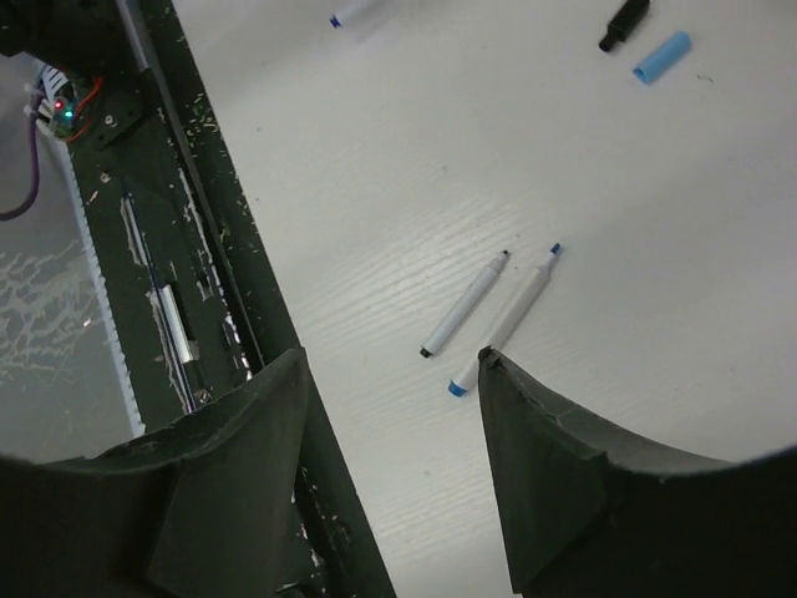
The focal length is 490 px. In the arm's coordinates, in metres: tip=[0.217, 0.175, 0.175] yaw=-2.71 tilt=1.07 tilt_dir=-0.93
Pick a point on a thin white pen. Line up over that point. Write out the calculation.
Thin white pen: at (461, 310)
Spot straight below the gripper: (488, 364)
Offset right in the picture ≈ -0.015 m
Offset up in the picture ≈ 0.034 m
Picture right, in the arm's axes = (cos(yaw), sin(yaw)) = (cos(-2.71), sin(-2.71)) = (-0.908, -0.418)
Picture up, in the arm's axes = (-sin(yaw), cos(yaw)) = (0.418, -0.908)
Move = offset right · picture right + offset up · picture up = -0.015 · (-0.908, -0.418) + 0.034 · (0.418, -0.908) = (0.028, -0.025) m
Target = tip + move = (0.217, 0.175) + (0.028, -0.025) = (0.245, 0.150) m
Distance to move = √(0.028² + (-0.025)²) = 0.038 m
Lined up before the move (within 0.02 m)? 0.038 ≥ 0.02, so no
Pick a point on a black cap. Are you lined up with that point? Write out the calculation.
Black cap: at (620, 28)
Spot straight below the gripper: (488, 364)
Offset right in the picture ≈ 0.088 m
Offset up in the picture ≈ 0.197 m
Picture right, in the arm's axes = (cos(yaw), sin(yaw)) = (cos(-2.71), sin(-2.71)) = (-0.908, -0.418)
Picture up, in the arm's axes = (-sin(yaw), cos(yaw)) = (0.418, -0.908)
Move = offset right · picture right + offset up · picture up = 0.088 · (-0.908, -0.418) + 0.197 · (0.418, -0.908) = (0.002, -0.216) m
Target = tip + move = (0.217, 0.175) + (0.002, -0.216) = (0.219, -0.041) m
Distance to move = √(0.002² + (-0.216)²) = 0.216 m
Lined up (within 0.02 m)? 0.216 ≥ 0.02, so no
